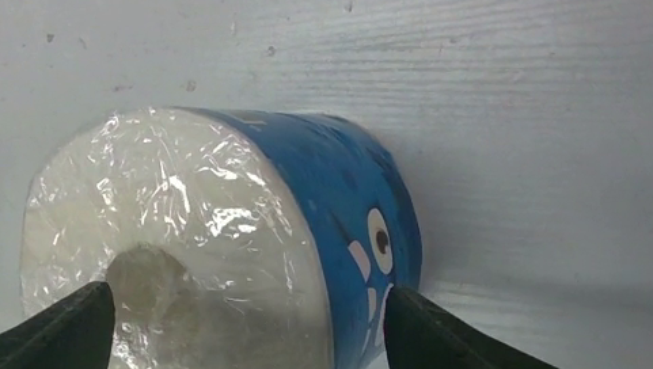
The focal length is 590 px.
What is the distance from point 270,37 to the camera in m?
0.254

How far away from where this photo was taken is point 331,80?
24.5 centimetres

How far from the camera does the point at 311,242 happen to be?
5.56 inches

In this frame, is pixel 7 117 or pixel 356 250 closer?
pixel 356 250

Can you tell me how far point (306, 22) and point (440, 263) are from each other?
0.112m

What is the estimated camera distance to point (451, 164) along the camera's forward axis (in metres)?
0.231

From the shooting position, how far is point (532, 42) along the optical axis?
0.712 ft

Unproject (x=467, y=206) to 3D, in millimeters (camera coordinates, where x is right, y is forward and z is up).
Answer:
(52, 229, -9)

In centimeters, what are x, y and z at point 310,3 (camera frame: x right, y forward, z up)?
(-0.7, 24.6, 7.4)

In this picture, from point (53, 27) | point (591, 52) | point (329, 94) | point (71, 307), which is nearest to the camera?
point (71, 307)

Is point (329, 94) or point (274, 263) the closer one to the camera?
point (274, 263)

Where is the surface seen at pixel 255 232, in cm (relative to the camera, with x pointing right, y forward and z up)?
(-1.7, 14.3, -1.2)

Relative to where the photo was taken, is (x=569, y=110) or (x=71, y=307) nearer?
(x=71, y=307)

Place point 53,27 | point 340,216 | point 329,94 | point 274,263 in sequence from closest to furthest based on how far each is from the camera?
1. point 274,263
2. point 340,216
3. point 329,94
4. point 53,27

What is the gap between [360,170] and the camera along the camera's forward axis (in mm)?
195

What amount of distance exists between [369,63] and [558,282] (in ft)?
0.355

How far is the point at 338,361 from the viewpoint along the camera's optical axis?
0.146m

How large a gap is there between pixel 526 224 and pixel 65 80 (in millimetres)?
233

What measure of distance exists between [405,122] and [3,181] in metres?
0.236

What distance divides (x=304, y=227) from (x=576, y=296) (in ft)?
0.408

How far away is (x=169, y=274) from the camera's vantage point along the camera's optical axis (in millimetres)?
150

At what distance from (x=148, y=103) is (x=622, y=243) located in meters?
0.207

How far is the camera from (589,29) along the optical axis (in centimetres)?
21.0
